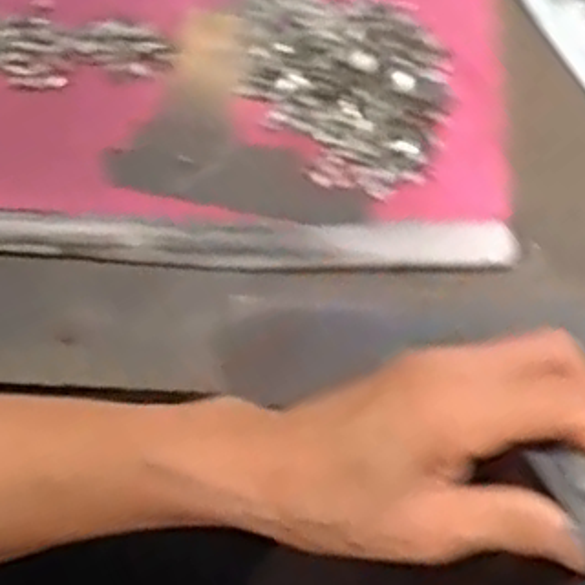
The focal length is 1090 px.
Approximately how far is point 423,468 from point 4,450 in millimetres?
153

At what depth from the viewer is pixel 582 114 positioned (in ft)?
1.728

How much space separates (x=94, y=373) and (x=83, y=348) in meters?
0.012

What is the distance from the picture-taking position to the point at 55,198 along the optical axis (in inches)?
19.74

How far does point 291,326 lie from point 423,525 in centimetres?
14.2

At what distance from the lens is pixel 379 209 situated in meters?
0.503

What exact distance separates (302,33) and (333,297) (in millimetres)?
132

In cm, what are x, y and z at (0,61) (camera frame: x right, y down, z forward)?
(-14.2, -11.3, 52.4)

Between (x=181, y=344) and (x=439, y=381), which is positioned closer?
(x=439, y=381)

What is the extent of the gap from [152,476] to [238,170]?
0.562ft

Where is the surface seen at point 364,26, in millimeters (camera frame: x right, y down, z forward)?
(36, -132, 531)

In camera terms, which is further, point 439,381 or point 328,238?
point 328,238

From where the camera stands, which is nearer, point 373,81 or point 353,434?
point 353,434

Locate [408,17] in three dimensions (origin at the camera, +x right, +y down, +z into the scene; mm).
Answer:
(59, -138, 537)

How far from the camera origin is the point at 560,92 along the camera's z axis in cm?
53.1

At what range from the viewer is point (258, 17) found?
0.531 metres

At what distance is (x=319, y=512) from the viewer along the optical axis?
37.5 cm

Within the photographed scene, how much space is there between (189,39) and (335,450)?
247mm

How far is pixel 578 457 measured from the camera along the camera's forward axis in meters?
0.378

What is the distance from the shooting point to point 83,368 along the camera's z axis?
493 millimetres

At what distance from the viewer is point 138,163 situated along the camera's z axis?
50.7 centimetres
